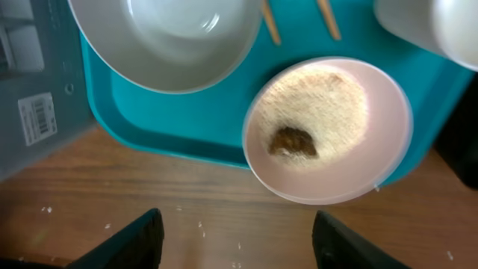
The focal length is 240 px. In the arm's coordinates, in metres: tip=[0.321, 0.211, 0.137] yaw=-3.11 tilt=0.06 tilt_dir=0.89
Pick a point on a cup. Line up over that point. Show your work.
Cup: pixel (435, 23)
Spot straight below the gripper: (244, 102)
Error right in the image ≈ 0.093 m
Error up in the image ≈ 0.068 m
Image right, in the arm's axes = (cos(yaw), sin(yaw)) = (cos(-3.11), sin(-3.11)) = (-1.000, -0.032)
Image up, in the arm's axes = (-sin(yaw), cos(yaw)) = (0.032, -1.000)
Move = error right × image right + error up × image up = 0.093 × (-1.000, -0.032) + 0.068 × (0.032, -1.000) = (-0.091, -0.071) m
Goal = tip + move = (0.321, 0.211) + (-0.091, -0.071) = (0.230, 0.140) m
Distance to move = √((-0.091)² + (-0.071)²) = 0.115 m
Lined up already (within 0.02 m)? 0.115 ≥ 0.02, so no
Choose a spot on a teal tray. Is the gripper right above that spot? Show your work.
Teal tray: pixel (187, 126)
Spot straight below the gripper: (244, 102)
Error right in the image ≈ -0.054 m
Error up in the image ≈ -0.026 m
Image right, in the arm's axes = (cos(yaw), sin(yaw)) = (cos(-3.11), sin(-3.11)) = (-1.000, -0.032)
Image up, in the arm's axes = (-sin(yaw), cos(yaw)) = (0.032, -1.000)
Move = error right × image right + error up × image up = -0.054 × (-1.000, -0.032) + (-0.026) × (0.032, -1.000) = (0.053, 0.028) m
Goal = tip + move = (0.321, 0.211) + (0.053, 0.028) = (0.374, 0.239) m
Distance to move = √(0.053² + 0.028²) = 0.060 m
Lined up (within 0.02 m)? 0.060 ≥ 0.02, so no
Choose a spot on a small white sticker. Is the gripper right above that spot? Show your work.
Small white sticker: pixel (35, 105)
Spot straight below the gripper: (244, 102)
Error right in the image ≈ -0.135 m
Error up in the image ≈ 0.018 m
Image right, in the arm's axes = (cos(yaw), sin(yaw)) = (cos(-3.11), sin(-3.11)) = (-1.000, -0.032)
Image up, in the arm's axes = (-sin(yaw), cos(yaw)) = (0.032, -1.000)
Move = error right × image right + error up × image up = -0.135 × (-1.000, -0.032) + 0.018 × (0.032, -1.000) = (0.136, -0.014) m
Goal = tip + move = (0.321, 0.211) + (0.136, -0.014) = (0.457, 0.197) m
Distance to move = √(0.136² + (-0.014)²) = 0.137 m
Lined up (within 0.02 m)? 0.137 ≥ 0.02, so no
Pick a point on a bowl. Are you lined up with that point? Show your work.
Bowl: pixel (173, 44)
Spot straight below the gripper: (244, 102)
Error right in the image ≈ -0.056 m
Error up in the image ≈ 0.050 m
Image right, in the arm's axes = (cos(yaw), sin(yaw)) = (cos(-3.11), sin(-3.11)) = (-1.000, -0.032)
Image up, in the arm's axes = (-sin(yaw), cos(yaw)) = (0.032, -1.000)
Move = error right × image right + error up × image up = -0.056 × (-1.000, -0.032) + 0.050 × (0.032, -1.000) = (0.058, -0.048) m
Goal = tip + move = (0.321, 0.211) + (0.058, -0.048) = (0.379, 0.163) m
Distance to move = √(0.058² + (-0.048)²) = 0.075 m
Lined up (within 0.02 m)? 0.075 ≥ 0.02, so no
